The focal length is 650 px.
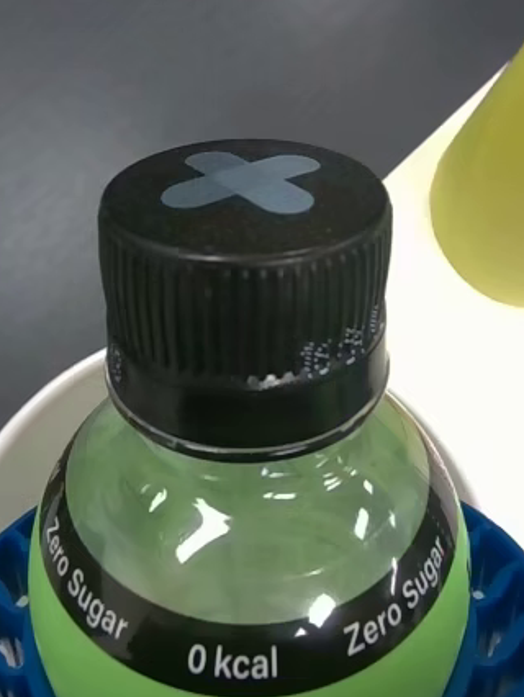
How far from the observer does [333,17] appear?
1.23 meters

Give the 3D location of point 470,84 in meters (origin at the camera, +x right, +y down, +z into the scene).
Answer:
(0.413, -0.523, 1.227)

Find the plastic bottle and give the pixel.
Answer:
(248,529)

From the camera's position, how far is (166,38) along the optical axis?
1.21 meters

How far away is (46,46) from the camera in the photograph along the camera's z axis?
1199 millimetres

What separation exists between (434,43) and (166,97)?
547 mm

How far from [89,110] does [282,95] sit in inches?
14.83

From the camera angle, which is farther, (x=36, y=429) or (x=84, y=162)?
(x=84, y=162)

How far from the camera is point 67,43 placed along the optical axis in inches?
47.32

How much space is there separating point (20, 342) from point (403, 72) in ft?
2.96

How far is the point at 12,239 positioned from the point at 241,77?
1.770ft

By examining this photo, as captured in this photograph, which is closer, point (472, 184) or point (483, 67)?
point (472, 184)

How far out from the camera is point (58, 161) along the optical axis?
3.914 feet

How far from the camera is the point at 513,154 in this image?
317 millimetres

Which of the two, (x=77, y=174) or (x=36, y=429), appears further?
(x=77, y=174)

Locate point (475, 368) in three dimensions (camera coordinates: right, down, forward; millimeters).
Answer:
(161, 14, 490)

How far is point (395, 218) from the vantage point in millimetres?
490

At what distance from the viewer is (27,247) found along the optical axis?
1.18m
